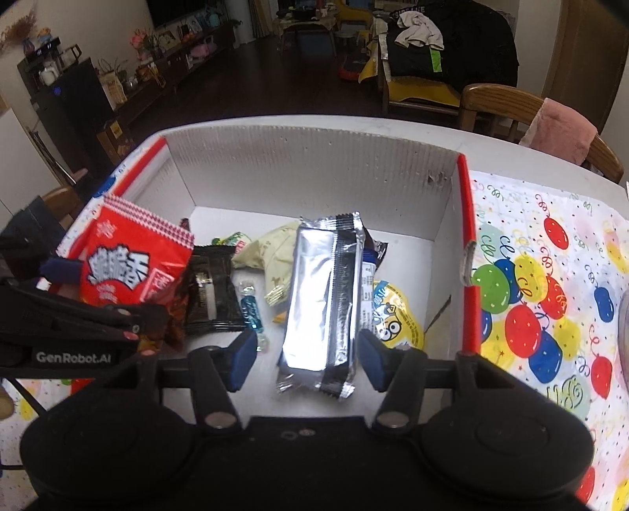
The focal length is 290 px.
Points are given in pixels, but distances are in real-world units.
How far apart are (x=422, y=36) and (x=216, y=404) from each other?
1.80 m

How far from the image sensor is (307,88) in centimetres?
206.0

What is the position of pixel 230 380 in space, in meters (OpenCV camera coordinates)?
(-0.028, 0.041, 0.098)

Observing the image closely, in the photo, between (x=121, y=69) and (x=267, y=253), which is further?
(x=121, y=69)

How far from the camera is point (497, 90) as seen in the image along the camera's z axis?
45.0 cm

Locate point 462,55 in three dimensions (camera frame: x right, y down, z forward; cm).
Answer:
(85.6, -117.8, 113.3)

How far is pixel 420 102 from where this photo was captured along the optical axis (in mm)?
1573

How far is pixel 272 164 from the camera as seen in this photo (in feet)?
0.84

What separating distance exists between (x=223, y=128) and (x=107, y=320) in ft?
0.65

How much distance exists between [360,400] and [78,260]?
23.7 centimetres

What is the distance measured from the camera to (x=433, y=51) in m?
1.18

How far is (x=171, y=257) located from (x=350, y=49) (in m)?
3.60

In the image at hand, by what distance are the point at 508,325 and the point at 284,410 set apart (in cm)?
20.8

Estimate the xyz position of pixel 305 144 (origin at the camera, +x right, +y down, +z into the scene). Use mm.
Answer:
(-2, -103, 231)

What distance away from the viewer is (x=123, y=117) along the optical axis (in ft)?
6.02

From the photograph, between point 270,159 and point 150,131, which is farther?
point 150,131

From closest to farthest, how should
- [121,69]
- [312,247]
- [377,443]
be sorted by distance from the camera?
[377,443]
[312,247]
[121,69]

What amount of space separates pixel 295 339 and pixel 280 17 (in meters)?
3.70

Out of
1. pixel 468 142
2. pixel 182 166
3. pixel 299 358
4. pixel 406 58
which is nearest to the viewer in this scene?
pixel 299 358

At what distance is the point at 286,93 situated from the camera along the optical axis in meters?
2.04

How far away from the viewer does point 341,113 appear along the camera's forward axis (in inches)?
69.36

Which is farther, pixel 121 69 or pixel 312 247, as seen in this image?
pixel 121 69

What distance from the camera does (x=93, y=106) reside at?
1.49 m
